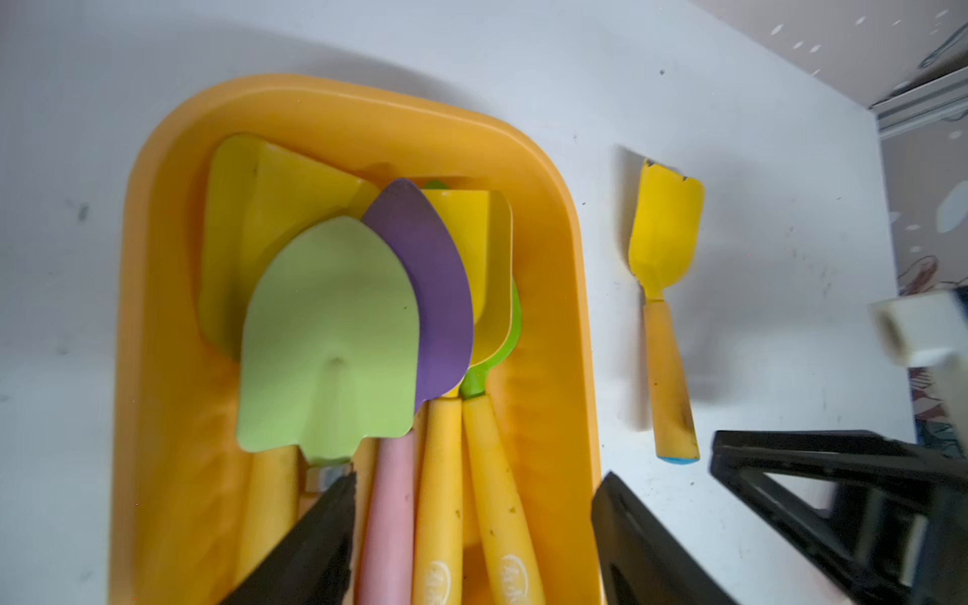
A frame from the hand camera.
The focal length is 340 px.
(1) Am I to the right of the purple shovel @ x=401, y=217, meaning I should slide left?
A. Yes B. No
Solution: A
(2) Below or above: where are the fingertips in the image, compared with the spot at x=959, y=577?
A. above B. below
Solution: A
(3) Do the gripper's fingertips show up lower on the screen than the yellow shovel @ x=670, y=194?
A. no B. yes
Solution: B
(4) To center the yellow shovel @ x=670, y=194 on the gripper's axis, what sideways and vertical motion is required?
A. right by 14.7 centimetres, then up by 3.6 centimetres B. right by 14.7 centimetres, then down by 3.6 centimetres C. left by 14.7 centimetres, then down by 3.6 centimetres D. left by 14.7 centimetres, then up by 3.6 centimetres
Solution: A
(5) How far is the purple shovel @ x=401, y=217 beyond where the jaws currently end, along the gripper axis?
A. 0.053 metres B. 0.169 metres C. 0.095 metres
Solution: C
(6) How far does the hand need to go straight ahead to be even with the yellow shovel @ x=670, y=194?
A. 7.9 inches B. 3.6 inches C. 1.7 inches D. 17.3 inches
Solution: A
